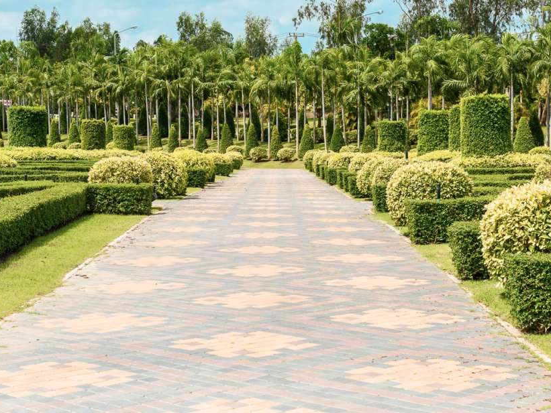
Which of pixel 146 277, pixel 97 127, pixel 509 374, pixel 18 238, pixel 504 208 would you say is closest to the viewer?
pixel 509 374

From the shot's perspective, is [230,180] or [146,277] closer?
[146,277]

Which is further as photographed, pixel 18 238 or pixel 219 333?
pixel 18 238

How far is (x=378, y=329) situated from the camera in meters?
8.64

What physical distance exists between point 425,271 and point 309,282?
1.93 metres

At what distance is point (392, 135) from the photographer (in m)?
47.8

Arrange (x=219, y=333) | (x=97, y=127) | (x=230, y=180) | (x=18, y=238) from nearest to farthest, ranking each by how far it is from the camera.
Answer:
(x=219, y=333) → (x=18, y=238) → (x=230, y=180) → (x=97, y=127)

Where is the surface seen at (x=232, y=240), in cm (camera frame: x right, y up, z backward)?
(-82, -65, -1636)

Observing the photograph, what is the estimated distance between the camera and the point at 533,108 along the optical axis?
2855 inches

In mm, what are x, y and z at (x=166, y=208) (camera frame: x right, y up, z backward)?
(-3110, -48, -24448)

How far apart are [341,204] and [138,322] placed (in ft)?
57.8

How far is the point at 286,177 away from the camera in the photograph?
49.9m

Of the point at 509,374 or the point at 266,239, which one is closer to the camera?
the point at 509,374

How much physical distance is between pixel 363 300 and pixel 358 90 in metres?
61.0

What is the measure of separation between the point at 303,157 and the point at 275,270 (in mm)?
57005

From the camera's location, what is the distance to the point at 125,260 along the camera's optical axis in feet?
45.0

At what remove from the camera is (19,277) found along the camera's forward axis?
1175 centimetres

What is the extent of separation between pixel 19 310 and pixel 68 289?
145cm

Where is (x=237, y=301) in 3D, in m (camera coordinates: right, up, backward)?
(-0.45, -1.13, -10.14)

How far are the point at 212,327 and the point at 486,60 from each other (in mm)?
55546

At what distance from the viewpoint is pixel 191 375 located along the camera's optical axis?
693 cm

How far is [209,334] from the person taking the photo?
27.7 ft

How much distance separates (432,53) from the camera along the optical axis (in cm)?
6560
